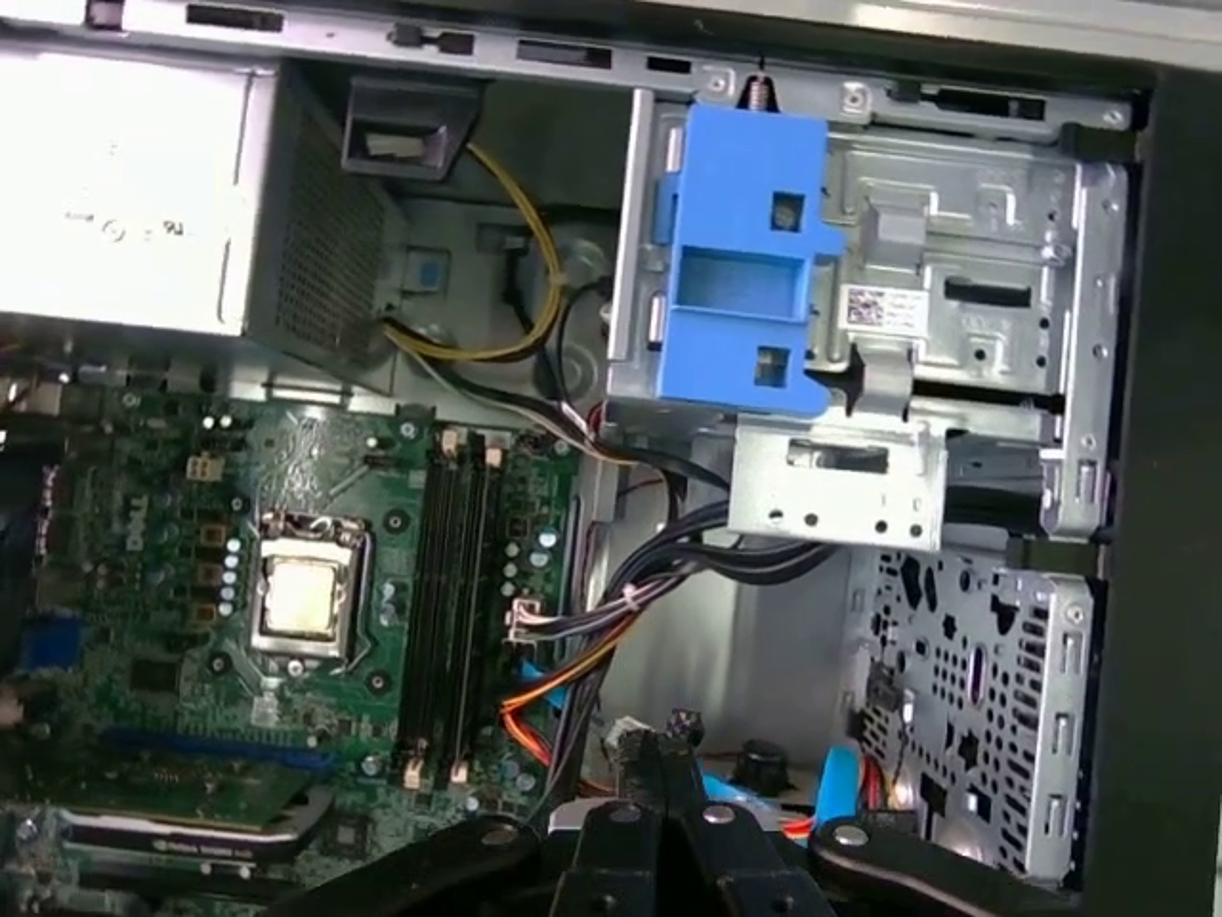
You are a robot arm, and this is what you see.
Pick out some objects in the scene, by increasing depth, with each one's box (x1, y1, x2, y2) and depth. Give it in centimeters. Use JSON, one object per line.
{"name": "blue plastic drive bracket", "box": [655, 105, 844, 416], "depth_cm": 20.4}
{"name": "perforated metal bracket", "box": [729, 407, 947, 552], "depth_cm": 21.1}
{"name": "silver power supply unit", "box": [0, 44, 403, 392], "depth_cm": 21.5}
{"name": "perforated metal bracket", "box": [842, 550, 1094, 881], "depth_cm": 25.4}
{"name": "yellow cable", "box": [384, 143, 563, 361], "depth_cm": 30.1}
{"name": "black memory module slot", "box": [399, 437, 502, 789], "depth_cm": 34.5}
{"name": "silver computer processor", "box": [250, 512, 369, 659], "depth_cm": 34.7}
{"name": "green computer motherboard", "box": [0, 386, 579, 917], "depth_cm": 35.0}

